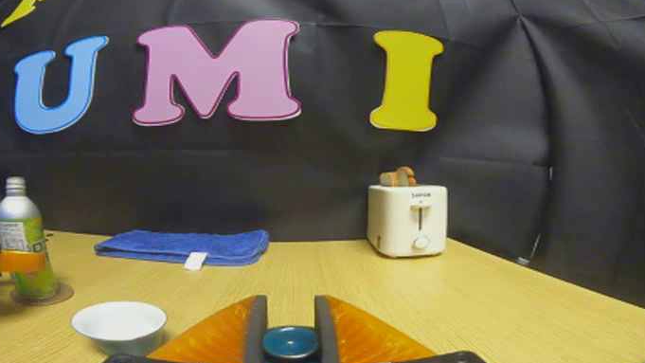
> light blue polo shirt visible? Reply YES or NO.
NO
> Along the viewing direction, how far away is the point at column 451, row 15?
Estimated at 56.5 centimetres.
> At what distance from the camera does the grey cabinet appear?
I don't see a grey cabinet.
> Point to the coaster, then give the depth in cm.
column 59, row 298, 19.9 centimetres
